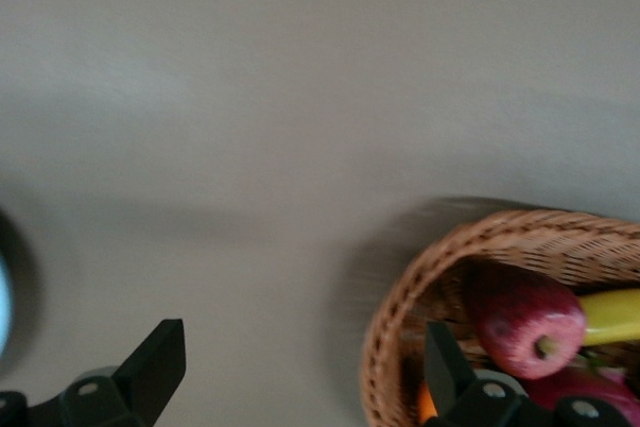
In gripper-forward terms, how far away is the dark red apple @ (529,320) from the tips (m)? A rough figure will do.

0.10m or so.

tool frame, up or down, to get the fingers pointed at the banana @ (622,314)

The gripper should go down.

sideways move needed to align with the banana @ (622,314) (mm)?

237mm right.

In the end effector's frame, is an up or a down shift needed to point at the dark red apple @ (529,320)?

It's down.

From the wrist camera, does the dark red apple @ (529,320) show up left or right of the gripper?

Pretty sure it's right.

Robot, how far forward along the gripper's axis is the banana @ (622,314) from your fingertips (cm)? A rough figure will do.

The banana @ (622,314): 15cm.

